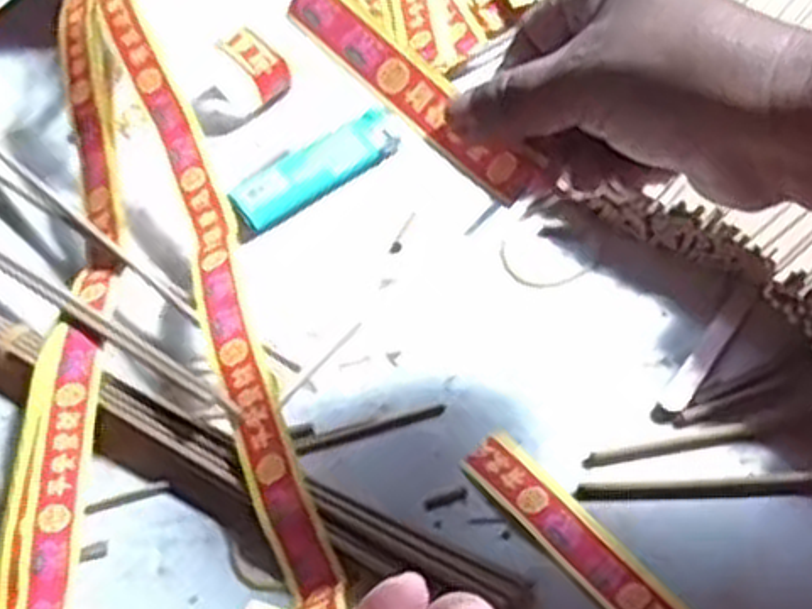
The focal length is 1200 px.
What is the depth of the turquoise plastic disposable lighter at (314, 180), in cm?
51.7
